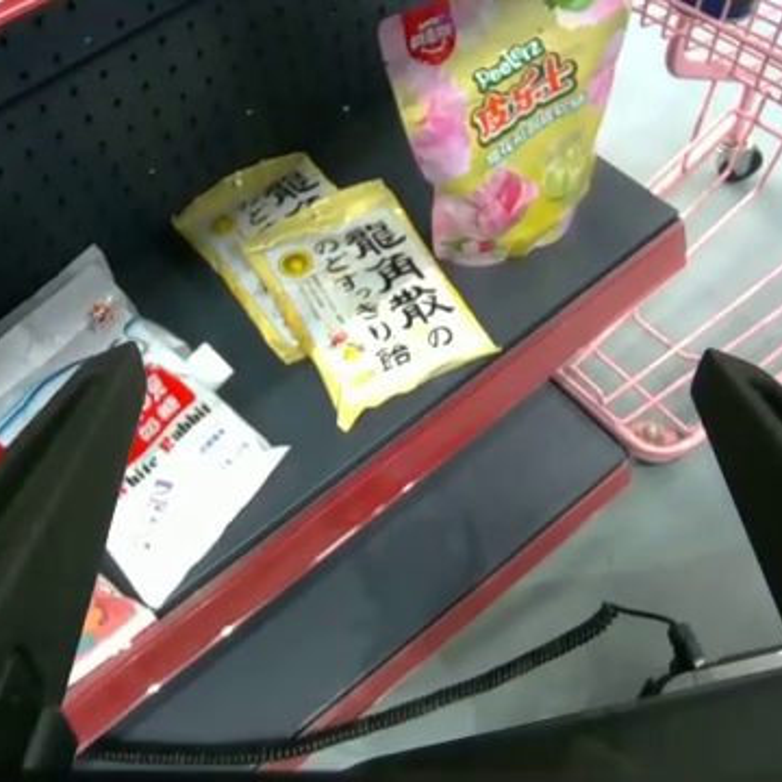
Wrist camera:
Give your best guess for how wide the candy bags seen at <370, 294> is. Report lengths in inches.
4.9
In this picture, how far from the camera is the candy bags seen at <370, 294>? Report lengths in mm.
537
